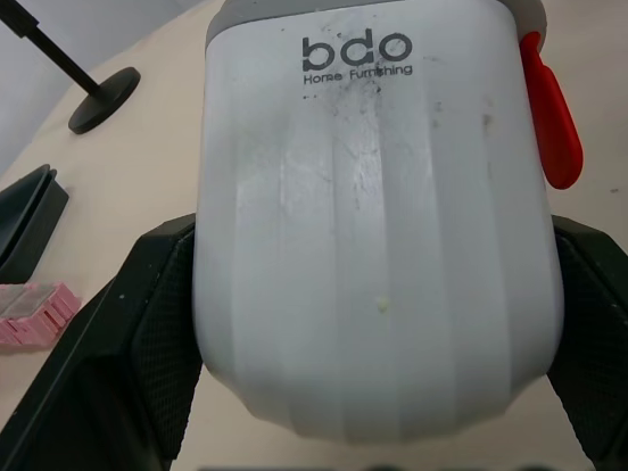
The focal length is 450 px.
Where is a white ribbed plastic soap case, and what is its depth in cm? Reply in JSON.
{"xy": [373, 209], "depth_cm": 6.9}
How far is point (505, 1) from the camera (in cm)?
8.5
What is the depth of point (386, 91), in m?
0.075
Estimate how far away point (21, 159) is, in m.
0.592
